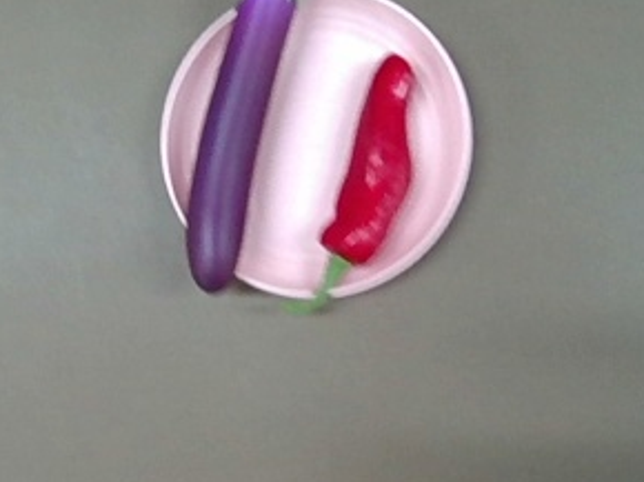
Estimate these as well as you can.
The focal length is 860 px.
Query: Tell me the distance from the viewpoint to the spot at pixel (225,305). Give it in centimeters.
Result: 59.6 centimeters from the camera.
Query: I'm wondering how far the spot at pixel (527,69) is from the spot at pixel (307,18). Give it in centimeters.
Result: Straight line: 14.7 centimeters.
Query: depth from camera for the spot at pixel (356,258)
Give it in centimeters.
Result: Maybe 55.7 centimeters.
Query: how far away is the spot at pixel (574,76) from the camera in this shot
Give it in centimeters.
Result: I'd estimate 59.3 centimeters.
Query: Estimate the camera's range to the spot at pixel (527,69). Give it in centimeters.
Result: It's 59.4 centimeters away.
